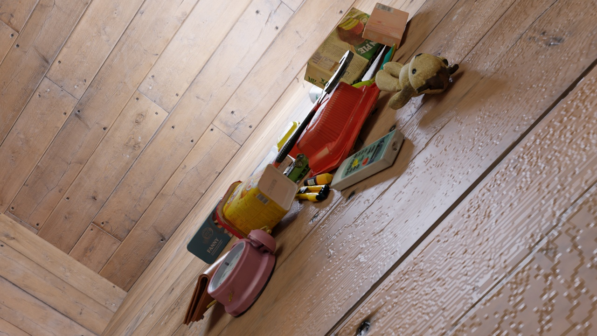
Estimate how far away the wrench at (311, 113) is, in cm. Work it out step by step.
Edges: (352, 52), (275, 167)
Actual size parallel to the image plane ≈ 25.2 cm
Size in pixels = √((352 - 275)² + (167 - 52)²) = 138 px
Focal length ≈ 430 px
Distance = focal length · actual size / size in pixels = 430 · 25.2 / 138 = 78.5 cm
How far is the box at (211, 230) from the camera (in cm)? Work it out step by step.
Edges: (218, 204), (186, 248)
Actual size parallel to the image plane ≈ 14.5 cm
Size in pixels = √((218 - 186)² + (248 - 204)²) = 54 px
Distance = focal length · actual size / size in pixels = 430 · 14.5 / 54 = 115.5 cm
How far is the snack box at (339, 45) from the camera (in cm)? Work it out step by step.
Edges: (370, 15), (314, 85)
Actual size parallel to the image plane ≈ 20.7 cm
Size in pixels = √((370 - 314)² + (85 - 15)²) = 90 px
Distance = focal length · actual size / size in pixels = 430 · 20.7 / 90 = 98.9 cm
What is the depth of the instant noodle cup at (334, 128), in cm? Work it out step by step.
Edges: (371, 84), (314, 175)
Actual size parallel to the image plane ≈ 19.5 cm
Size in pixels = √((371 - 314)² + (175 - 84)²) = 107 px
Distance = focal length · actual size / size in pixels = 430 · 19.5 / 107 = 78.4 cm
